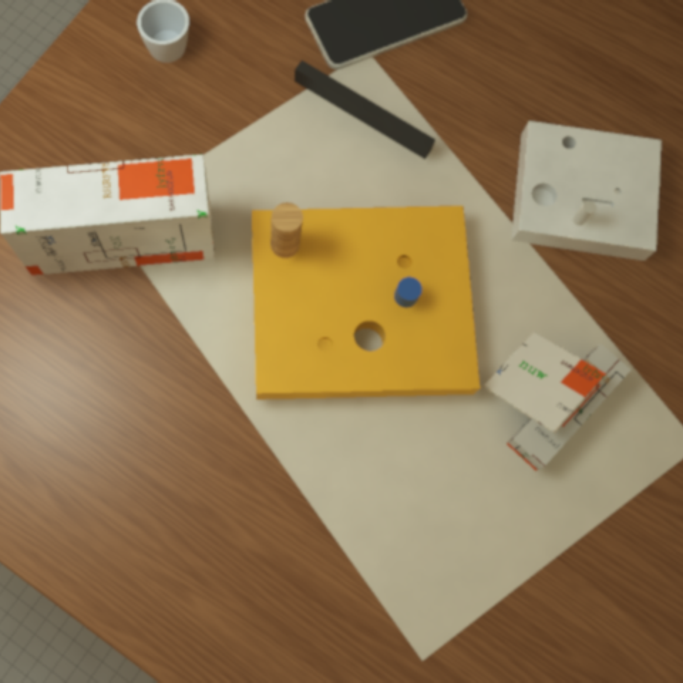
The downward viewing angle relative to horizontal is 74 degrees.
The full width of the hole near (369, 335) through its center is 2.9 cm.
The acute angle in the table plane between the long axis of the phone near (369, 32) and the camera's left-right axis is 24 degrees.
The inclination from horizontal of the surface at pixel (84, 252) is 90 degrees.
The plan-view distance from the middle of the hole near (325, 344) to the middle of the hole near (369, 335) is 4.1 cm.
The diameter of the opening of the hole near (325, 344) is 1.4 cm.
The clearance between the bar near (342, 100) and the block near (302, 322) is 6.1 cm.
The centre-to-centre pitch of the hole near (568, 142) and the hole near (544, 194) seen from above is 6.1 cm.
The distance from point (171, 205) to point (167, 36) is 25.5 cm.
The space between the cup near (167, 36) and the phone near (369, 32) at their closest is 12.3 cm.
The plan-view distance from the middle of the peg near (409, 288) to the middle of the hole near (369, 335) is 5.1 cm.
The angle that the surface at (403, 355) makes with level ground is 0 degrees.
